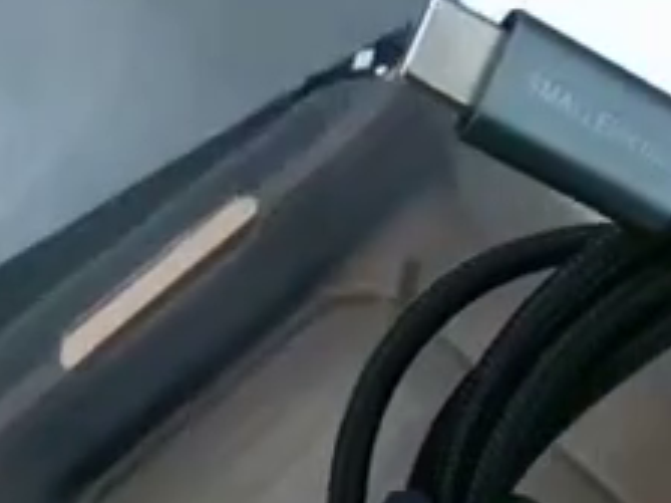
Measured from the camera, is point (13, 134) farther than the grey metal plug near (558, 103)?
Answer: yes
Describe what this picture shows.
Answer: A close-up shows a coiled black cable with a grey metal connector, next to a dark rounded edge with a pale tan strip on it.
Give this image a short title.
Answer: Coiled cable beside a dark edge
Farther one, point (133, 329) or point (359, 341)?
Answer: point (359, 341)
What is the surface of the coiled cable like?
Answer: It has a braided, woven texture.
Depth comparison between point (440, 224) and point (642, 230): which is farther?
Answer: point (440, 224)
